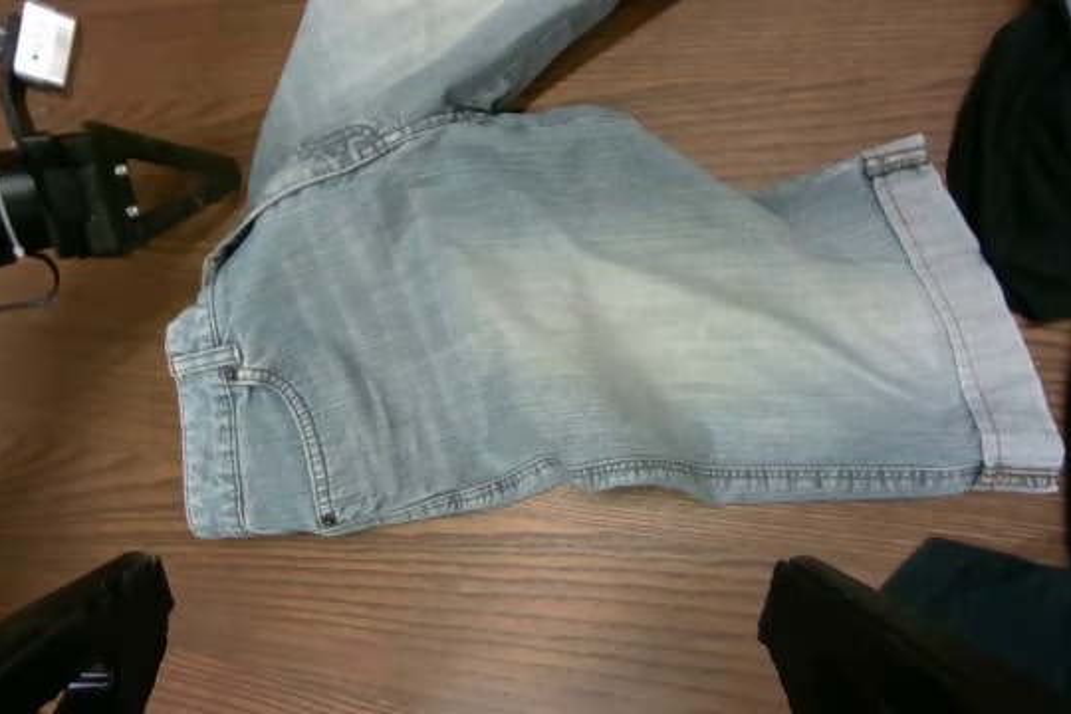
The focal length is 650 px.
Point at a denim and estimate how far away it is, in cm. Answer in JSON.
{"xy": [508, 316], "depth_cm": 39.6}
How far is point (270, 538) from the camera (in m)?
0.425
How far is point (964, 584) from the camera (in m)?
0.310
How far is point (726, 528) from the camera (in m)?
0.351
